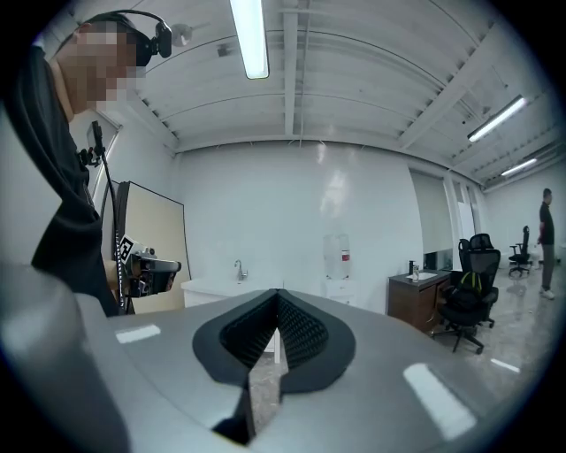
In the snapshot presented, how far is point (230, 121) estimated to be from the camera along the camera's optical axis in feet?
5.334

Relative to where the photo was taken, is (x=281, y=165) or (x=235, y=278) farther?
(x=281, y=165)

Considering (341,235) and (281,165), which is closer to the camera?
(341,235)

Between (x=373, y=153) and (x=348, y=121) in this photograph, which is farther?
(x=373, y=153)

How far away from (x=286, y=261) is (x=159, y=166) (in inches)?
95.14

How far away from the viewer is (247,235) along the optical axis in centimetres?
169.7

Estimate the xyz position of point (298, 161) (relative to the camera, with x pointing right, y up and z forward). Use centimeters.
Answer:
(28.4, 89.4, 183.4)

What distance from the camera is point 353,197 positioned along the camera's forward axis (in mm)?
1710

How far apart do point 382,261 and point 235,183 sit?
92.85 inches

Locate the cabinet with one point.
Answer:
[221,287]

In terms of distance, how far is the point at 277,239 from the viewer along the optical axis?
1672 millimetres

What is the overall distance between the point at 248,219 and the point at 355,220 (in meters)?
1.453

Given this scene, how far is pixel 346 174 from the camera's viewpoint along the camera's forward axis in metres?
1.770

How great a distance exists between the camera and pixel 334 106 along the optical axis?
1.342m

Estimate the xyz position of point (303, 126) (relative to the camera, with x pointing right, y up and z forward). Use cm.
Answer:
(36.8, 143.7, 171.2)

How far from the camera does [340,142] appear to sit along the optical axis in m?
1.864

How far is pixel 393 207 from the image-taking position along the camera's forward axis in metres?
1.658

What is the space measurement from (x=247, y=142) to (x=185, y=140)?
114.3 centimetres
